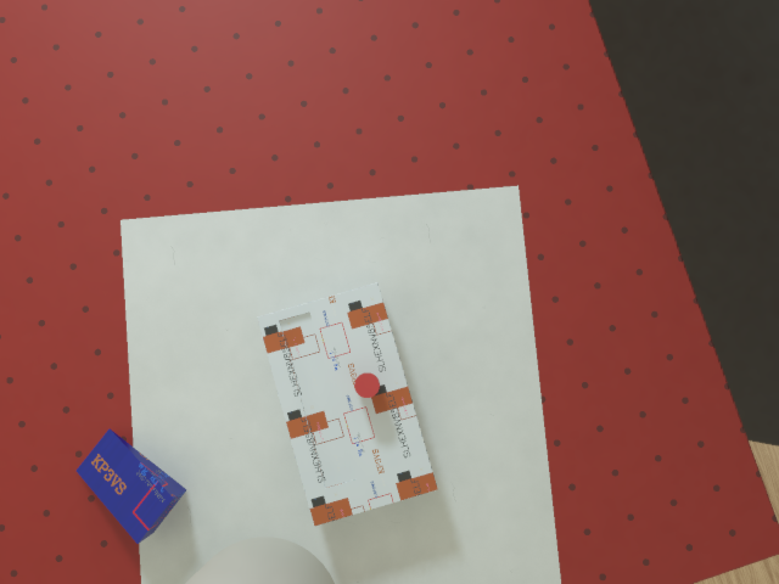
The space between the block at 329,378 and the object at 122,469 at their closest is 10.0 cm.
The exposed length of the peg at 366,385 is 2.9 cm.
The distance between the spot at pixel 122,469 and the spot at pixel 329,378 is 18.8 cm.
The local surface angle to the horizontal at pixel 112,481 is 28 degrees.
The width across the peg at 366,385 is 1.9 cm.
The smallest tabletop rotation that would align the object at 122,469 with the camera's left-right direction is 37 degrees.
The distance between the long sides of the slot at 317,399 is 2.6 cm.
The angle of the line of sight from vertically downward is 6 degrees.
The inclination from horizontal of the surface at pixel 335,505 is 0 degrees.
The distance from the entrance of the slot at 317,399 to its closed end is 0.4 cm.
